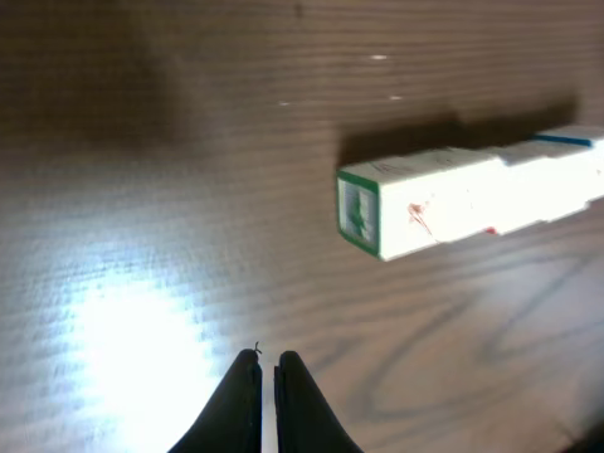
Measured from the camera, the farther of the point at x=54, y=88 and the point at x=103, y=297 is the point at x=103, y=297.
The point at x=83, y=423 appears at a camera distance of 0.145 m.
The camera is separated from the point at x=191, y=258 by 0.148 m.
